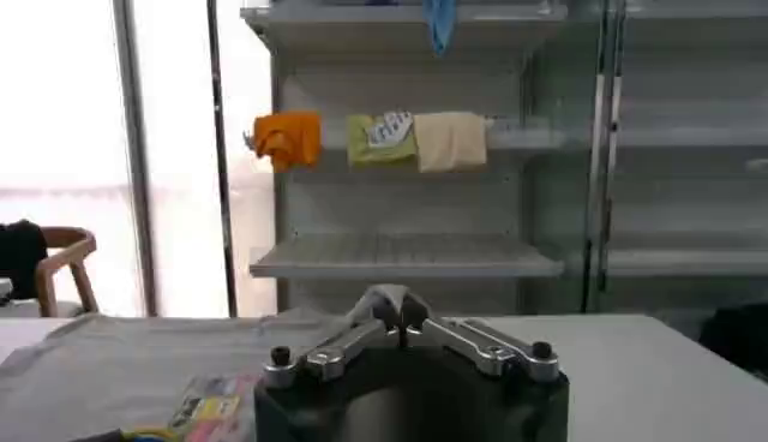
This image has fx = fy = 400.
Query: Checking: how far is the grey cloth at (100, 380) from my camera right now?
[a] 436 millimetres
[b] 795 millimetres
[c] 1448 millimetres
Result: a
Query: what is distance of the fabric at (449, 131) to the camera
[a] 1090 millimetres
[b] 1697 millimetres
Result: a
Query: I'm curious how wide the fabric at (449, 131) is.
[a] 120 millimetres
[b] 188 millimetres
Result: b
